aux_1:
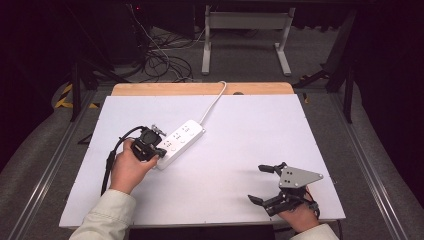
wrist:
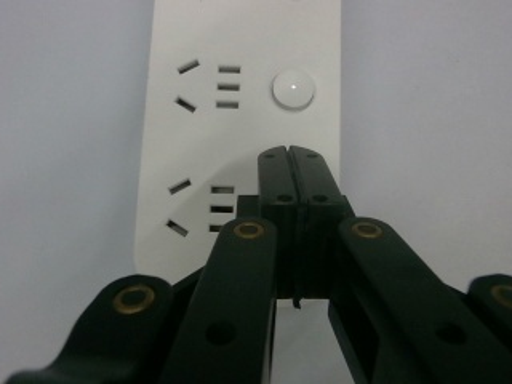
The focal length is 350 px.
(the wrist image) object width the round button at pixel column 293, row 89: 1.5 cm
